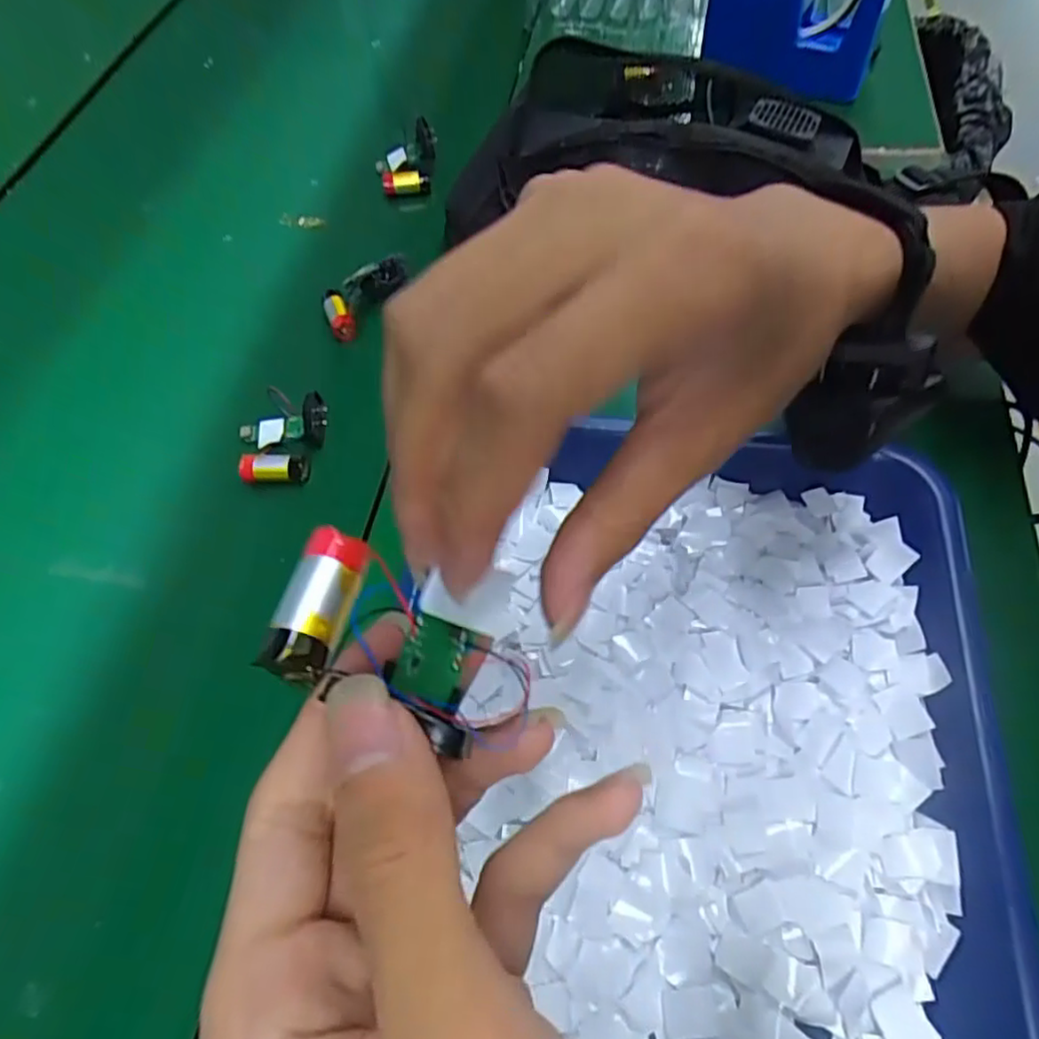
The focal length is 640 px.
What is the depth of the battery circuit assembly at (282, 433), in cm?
38.3
